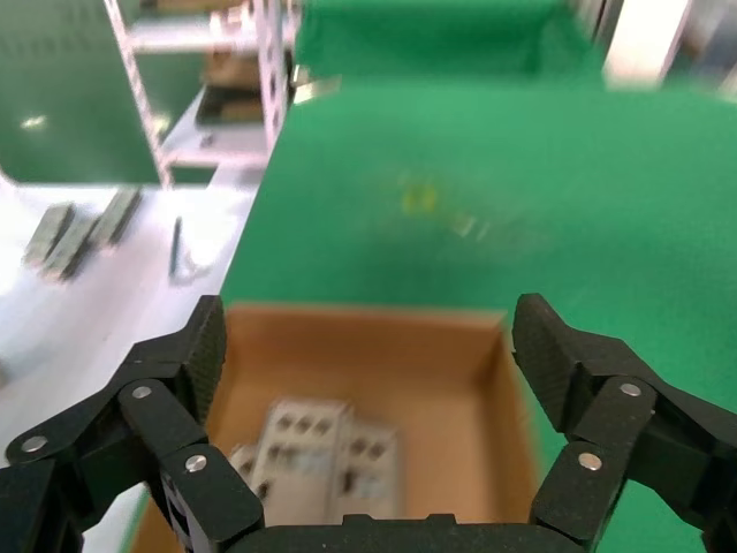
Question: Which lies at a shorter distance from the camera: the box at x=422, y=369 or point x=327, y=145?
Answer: The box at x=422, y=369

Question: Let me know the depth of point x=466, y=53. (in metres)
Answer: About 1.161 metres

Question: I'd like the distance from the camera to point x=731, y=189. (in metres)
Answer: About 0.527 metres

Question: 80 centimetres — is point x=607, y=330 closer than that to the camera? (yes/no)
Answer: Yes

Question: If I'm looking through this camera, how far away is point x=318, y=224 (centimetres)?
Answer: About 48.0 centimetres

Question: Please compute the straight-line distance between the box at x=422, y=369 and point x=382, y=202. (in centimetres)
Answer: About 21.4 centimetres

